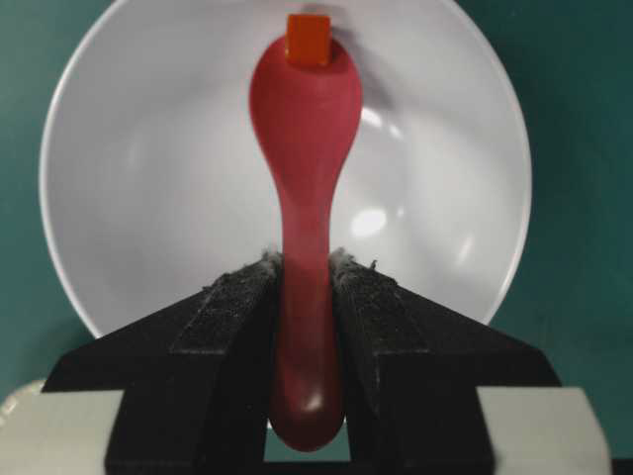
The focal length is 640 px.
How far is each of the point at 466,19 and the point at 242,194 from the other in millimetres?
108

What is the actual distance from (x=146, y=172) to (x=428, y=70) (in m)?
0.108

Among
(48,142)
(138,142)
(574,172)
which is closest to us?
(48,142)

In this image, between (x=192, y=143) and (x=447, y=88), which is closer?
(x=447, y=88)

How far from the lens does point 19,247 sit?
0.896ft

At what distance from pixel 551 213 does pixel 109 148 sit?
174 millimetres

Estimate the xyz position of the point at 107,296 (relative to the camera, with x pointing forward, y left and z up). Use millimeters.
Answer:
(215, 69, -17)

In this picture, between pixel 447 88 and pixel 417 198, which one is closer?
pixel 447 88

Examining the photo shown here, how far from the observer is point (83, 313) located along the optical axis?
0.676 ft

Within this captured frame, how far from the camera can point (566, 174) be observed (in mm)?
262

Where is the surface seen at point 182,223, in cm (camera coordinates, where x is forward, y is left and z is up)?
(24.8, 5.0, 0.9)

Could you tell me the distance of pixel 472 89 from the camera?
0.684ft

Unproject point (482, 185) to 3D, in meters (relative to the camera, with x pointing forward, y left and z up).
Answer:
(0.219, -0.058, 0.021)

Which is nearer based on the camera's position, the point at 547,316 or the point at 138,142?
the point at 138,142

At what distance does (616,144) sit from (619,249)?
0.043 m

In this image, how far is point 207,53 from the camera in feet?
0.750

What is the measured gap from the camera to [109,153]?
22.1 cm

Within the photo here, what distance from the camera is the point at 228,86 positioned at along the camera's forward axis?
242mm

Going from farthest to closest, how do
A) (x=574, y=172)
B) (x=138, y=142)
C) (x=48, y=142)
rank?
(x=574, y=172), (x=138, y=142), (x=48, y=142)

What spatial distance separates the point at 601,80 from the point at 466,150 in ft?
0.259

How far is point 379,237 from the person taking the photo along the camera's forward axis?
0.827 feet

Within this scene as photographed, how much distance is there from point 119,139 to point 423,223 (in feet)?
0.376

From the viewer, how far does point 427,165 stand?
0.243m
